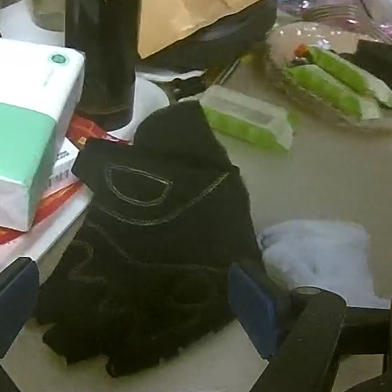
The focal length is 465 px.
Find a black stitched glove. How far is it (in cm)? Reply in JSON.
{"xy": [156, 243], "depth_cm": 26.8}
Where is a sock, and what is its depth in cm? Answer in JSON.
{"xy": [323, 260], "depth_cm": 24.7}
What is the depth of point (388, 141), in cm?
43.9
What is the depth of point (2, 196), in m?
0.252
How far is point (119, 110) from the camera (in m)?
0.412
